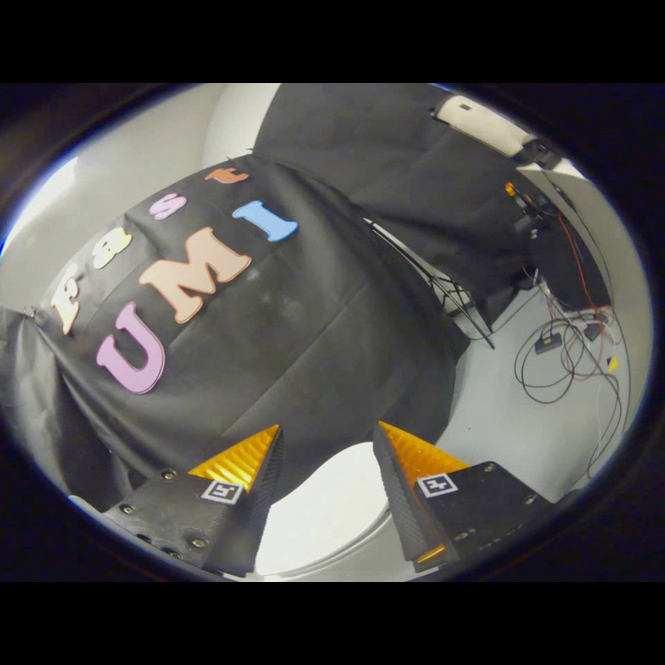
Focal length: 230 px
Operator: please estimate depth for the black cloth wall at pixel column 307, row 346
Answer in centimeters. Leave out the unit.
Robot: 78
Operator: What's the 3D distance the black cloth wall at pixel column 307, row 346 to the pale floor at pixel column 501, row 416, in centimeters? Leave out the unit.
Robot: 77
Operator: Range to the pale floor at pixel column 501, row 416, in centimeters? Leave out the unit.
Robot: 58
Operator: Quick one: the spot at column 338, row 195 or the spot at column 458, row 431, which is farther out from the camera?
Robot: spot at column 338, row 195
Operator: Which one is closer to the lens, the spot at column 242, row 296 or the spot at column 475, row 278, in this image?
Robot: spot at column 242, row 296
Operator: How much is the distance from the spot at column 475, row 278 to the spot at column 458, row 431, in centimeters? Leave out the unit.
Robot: 83
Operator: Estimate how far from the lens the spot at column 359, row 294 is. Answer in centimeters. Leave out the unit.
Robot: 86
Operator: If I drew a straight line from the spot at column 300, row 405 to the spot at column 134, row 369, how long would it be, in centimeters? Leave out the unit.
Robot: 67
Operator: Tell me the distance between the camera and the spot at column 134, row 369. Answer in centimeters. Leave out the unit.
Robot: 60
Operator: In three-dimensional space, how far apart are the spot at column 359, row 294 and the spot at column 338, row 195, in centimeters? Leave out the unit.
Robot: 67
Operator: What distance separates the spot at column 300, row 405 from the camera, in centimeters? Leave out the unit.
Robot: 72
